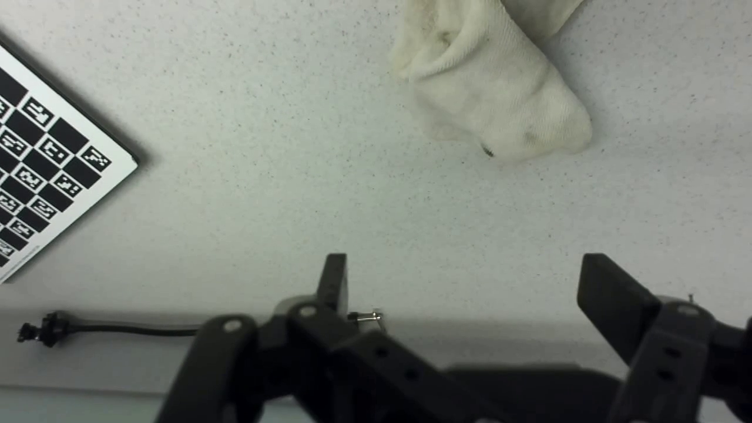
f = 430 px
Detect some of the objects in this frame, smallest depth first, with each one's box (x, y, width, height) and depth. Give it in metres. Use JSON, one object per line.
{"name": "white cloth", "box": [391, 0, 201, 162], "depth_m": 0.345}
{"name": "checkered calibration board", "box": [0, 46, 137, 237], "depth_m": 0.448}

